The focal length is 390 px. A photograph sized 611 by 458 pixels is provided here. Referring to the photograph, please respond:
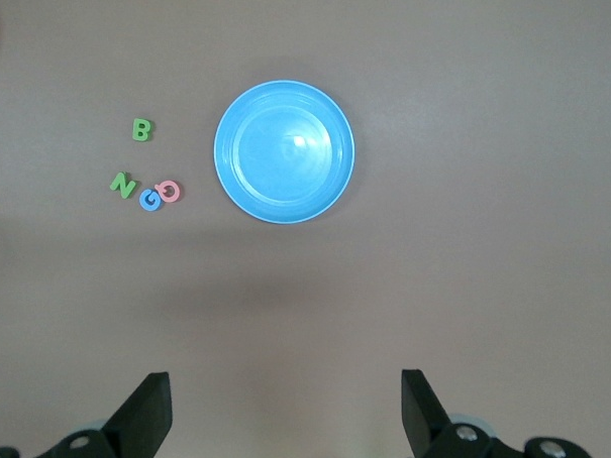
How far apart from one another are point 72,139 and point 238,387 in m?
0.463

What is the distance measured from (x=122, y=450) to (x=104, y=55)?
0.600 meters

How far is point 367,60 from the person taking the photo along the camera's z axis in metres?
0.547

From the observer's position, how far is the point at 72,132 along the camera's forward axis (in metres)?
0.587

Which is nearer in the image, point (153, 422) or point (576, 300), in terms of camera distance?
point (153, 422)

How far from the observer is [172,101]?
0.572 meters

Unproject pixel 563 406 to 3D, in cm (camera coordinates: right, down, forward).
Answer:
(41.1, 28.3, 60.5)

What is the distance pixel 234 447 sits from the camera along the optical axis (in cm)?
65.1

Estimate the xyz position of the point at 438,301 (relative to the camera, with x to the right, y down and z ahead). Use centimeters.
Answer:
(20.4, 11.1, 59.2)

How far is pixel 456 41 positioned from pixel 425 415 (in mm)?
553

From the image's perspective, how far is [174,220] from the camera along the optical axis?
59.9 cm

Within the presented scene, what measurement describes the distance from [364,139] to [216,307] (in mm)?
341

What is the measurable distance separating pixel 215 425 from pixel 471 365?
42.8 cm

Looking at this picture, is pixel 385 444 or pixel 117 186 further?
pixel 385 444

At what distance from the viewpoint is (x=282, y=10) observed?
21.40 inches

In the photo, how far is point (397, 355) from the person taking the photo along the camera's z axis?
609mm

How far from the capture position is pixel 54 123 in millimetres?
586

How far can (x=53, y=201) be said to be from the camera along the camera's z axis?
0.606m

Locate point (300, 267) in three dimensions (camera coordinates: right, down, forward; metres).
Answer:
(-0.007, 0.060, 0.598)

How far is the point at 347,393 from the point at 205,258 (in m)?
0.314

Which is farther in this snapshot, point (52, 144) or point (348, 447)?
point (348, 447)

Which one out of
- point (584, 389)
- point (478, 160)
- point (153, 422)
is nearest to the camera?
point (153, 422)

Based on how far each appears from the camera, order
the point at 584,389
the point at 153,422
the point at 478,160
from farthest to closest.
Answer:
the point at 584,389, the point at 478,160, the point at 153,422
